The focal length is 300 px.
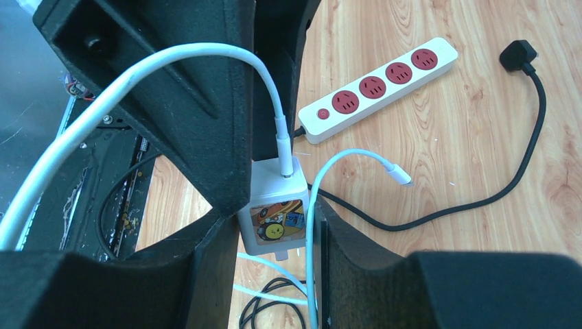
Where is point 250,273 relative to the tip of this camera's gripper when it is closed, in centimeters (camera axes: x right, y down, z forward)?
(-4.1, 11.7, 21.3)

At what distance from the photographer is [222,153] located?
0.100 m

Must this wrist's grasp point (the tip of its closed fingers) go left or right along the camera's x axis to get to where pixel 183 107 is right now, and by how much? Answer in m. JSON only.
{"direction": "left", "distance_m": 0.029}

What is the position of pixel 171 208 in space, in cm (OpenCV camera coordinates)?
(-15.7, 6.1, 39.7)

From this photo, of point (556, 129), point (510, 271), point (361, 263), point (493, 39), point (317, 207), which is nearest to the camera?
point (510, 271)

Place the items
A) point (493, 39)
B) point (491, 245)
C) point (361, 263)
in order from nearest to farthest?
point (361, 263)
point (491, 245)
point (493, 39)

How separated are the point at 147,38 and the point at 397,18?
49.8 cm

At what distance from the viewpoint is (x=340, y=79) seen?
452mm

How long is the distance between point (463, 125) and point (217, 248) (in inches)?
16.70

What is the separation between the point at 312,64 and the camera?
0.465 meters

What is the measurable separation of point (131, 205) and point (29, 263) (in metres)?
0.420

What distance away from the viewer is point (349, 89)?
411mm

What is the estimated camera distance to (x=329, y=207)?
0.402 ft

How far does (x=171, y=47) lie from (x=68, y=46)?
35 millimetres

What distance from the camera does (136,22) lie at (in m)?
0.089

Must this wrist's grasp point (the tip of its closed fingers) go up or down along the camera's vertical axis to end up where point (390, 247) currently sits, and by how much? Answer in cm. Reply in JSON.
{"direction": "down", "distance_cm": 8.4}

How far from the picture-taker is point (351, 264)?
6.2 centimetres

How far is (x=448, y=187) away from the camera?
0.383 metres

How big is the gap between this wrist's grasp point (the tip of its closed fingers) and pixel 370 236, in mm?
255

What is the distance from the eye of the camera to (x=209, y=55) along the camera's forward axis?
9.2 centimetres

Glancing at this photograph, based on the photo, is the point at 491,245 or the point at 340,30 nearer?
the point at 491,245

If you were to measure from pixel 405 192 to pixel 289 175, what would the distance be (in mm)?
300

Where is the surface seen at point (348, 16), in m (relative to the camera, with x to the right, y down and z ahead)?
(0.101, -0.245, 0.494)

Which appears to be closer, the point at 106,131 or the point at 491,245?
the point at 491,245

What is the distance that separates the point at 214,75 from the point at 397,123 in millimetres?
374

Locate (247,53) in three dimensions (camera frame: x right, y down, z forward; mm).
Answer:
(-13, -33, 91)

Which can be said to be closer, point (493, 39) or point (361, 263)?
point (361, 263)
